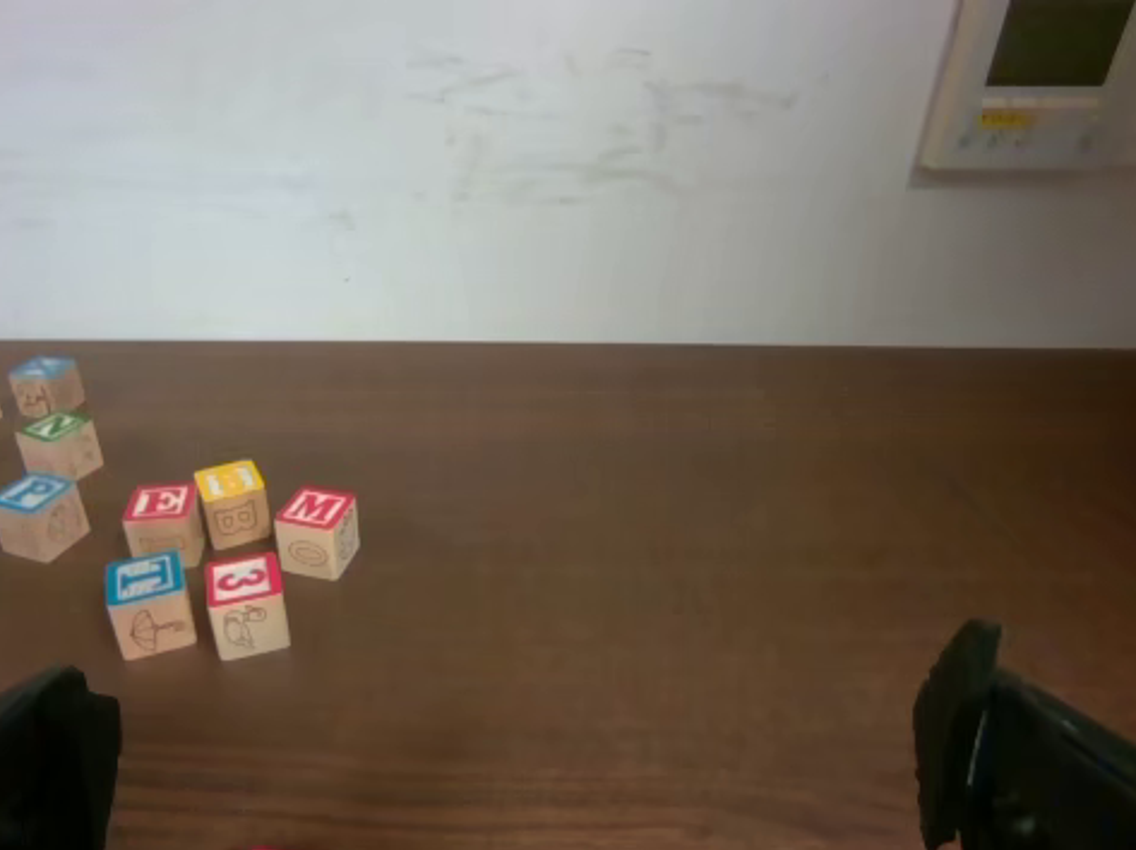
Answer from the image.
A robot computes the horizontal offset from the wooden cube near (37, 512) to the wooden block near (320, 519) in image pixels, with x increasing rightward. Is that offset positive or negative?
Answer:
positive
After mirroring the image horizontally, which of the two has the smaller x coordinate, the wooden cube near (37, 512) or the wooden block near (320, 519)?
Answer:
the wooden block
